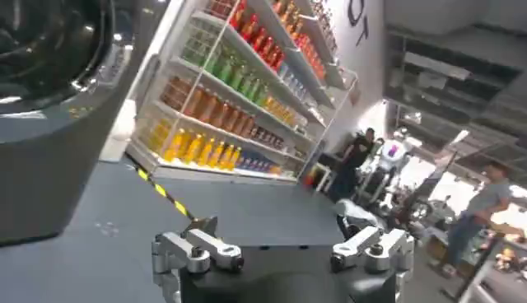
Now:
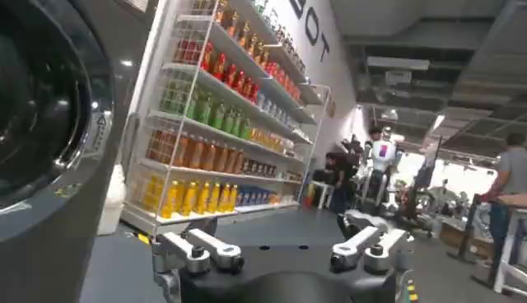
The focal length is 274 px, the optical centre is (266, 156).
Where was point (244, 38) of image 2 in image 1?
[281, 3]
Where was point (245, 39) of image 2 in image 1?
[281, 5]
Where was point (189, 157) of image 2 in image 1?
[201, 110]
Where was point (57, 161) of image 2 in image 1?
[73, 83]
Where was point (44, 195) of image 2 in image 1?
[57, 110]
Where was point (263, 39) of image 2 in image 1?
[299, 9]
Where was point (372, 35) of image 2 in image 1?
[417, 30]
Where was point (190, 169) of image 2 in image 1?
[199, 121]
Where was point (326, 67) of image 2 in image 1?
[360, 52]
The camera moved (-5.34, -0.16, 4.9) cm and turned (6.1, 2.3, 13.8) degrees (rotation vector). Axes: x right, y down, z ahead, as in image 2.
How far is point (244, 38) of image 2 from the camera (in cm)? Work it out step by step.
Match in image 1: (281, 3)
Lens distortion: small
Corrected for the turn = (281, 3) rotated by (-6.1, -2.3, -13.8) degrees = (238, 41)
Shift in x = 238 - 244 = -6 px, too small to triangulate
Depth by eye ≈ 193.0 cm
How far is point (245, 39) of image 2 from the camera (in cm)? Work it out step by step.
Match in image 1: (281, 5)
Lens distortion: small
Corrected for the turn = (281, 5) rotated by (-6.1, -2.3, -13.8) degrees = (238, 43)
Shift in x = 238 - 245 = -7 px, too small to triangulate
Depth by eye ≈ 196.7 cm
